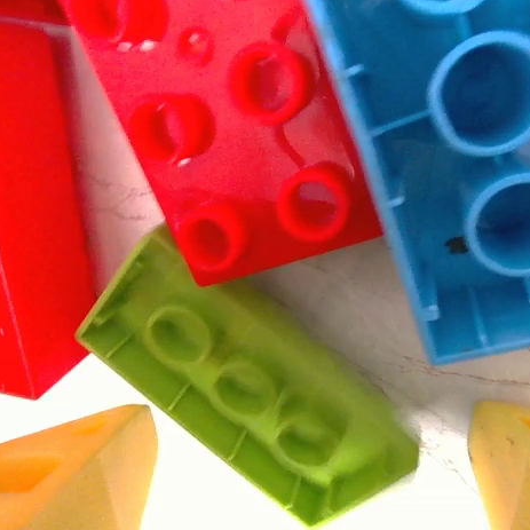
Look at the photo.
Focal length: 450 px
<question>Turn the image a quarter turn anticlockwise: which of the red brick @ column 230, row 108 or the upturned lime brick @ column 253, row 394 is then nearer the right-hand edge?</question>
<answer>The upturned lime brick</answer>
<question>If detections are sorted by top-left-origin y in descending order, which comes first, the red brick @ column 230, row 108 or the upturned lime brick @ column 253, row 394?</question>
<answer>The upturned lime brick</answer>
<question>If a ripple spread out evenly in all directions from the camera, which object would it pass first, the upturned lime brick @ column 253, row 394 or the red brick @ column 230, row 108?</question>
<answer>The red brick</answer>
